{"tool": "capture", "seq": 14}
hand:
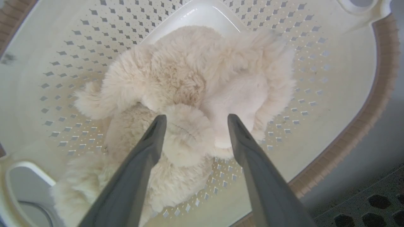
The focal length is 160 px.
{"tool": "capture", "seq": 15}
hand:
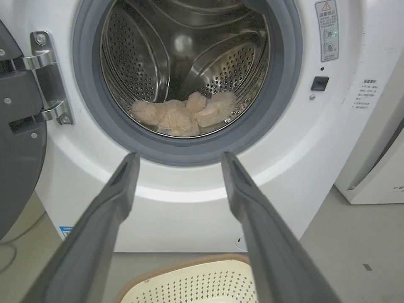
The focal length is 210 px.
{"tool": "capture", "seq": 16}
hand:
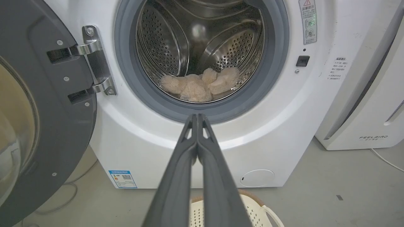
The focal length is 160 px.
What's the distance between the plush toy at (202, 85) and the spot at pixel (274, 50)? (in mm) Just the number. 245
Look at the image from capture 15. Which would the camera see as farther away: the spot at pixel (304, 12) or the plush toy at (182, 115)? plush toy at (182, 115)
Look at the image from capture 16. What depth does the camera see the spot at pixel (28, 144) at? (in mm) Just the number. 247
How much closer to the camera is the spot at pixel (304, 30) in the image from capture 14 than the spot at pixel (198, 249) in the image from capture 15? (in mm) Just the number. 383
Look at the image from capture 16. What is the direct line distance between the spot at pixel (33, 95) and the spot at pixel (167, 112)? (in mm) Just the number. 239
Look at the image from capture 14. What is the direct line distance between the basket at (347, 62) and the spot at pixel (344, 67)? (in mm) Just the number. 5
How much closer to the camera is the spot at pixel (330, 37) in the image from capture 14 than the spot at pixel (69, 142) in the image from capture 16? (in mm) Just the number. 154
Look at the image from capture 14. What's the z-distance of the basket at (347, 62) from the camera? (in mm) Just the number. 134
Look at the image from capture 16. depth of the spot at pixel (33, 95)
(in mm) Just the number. 230
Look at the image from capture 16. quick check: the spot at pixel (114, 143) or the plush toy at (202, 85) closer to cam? spot at pixel (114, 143)
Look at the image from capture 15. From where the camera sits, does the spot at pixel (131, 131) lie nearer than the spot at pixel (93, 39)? no
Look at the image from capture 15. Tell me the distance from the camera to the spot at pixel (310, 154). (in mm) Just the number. 387
